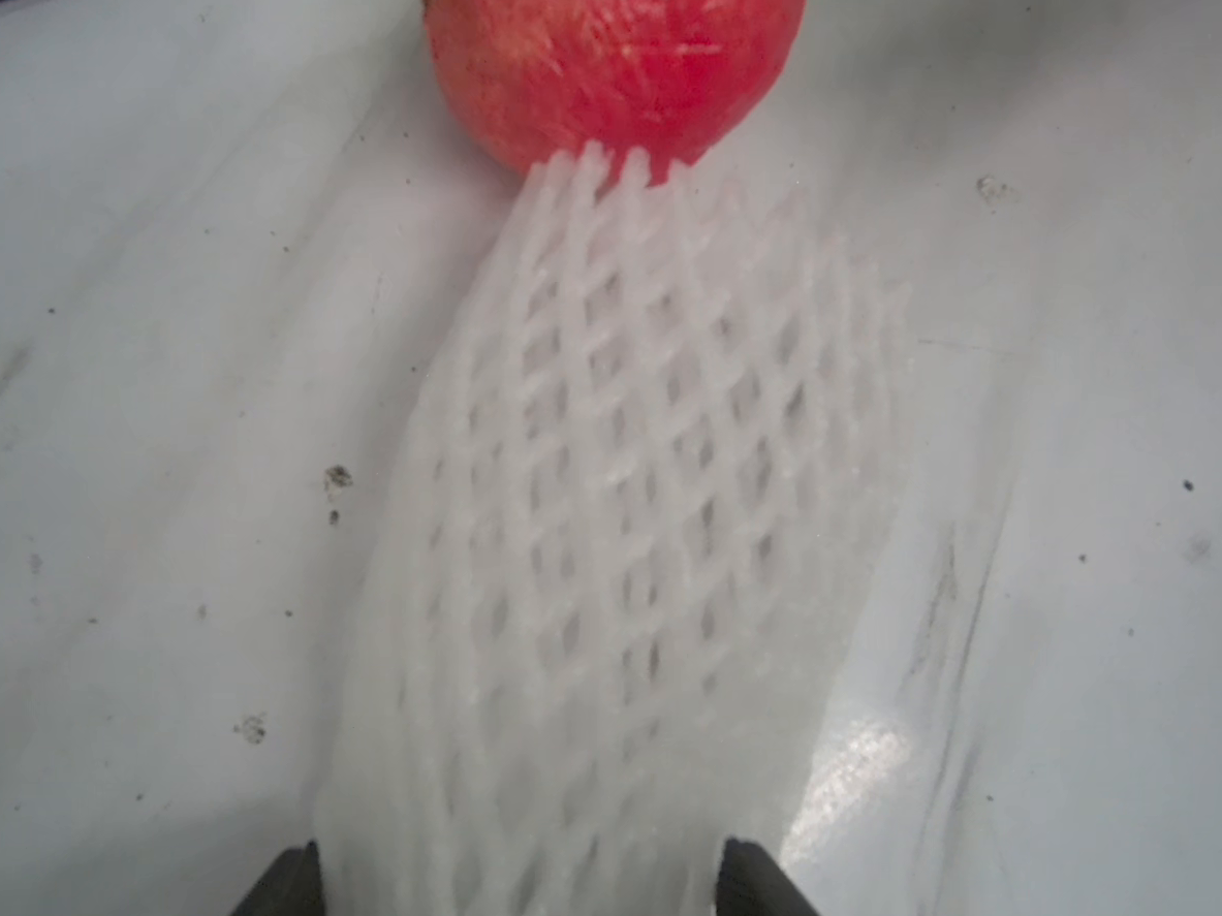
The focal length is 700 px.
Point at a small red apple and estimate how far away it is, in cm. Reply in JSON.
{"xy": [613, 7], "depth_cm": 9.1}
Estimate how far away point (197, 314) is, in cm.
11.9
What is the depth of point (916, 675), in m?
0.13
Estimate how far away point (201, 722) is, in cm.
10.5
